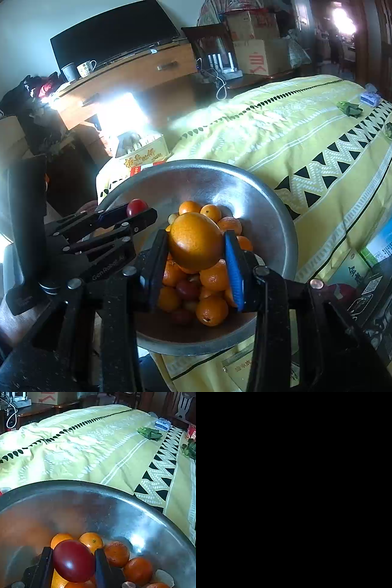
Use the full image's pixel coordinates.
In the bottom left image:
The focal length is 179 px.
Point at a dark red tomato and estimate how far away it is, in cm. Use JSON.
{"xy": [73, 560], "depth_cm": 10.1}
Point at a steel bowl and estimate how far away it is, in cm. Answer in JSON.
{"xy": [134, 518], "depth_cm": 25.5}
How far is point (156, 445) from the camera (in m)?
0.635
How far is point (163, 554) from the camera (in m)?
0.231
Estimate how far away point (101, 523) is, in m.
0.262
